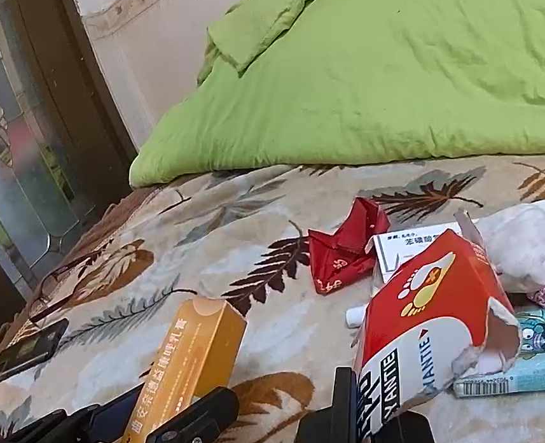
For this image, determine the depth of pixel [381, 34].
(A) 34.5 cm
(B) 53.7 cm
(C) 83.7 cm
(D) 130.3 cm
B
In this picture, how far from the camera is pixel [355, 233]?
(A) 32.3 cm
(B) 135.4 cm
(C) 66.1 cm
A
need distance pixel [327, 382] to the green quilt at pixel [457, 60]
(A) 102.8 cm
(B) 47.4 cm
B
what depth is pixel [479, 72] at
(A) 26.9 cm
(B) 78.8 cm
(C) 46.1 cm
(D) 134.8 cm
C
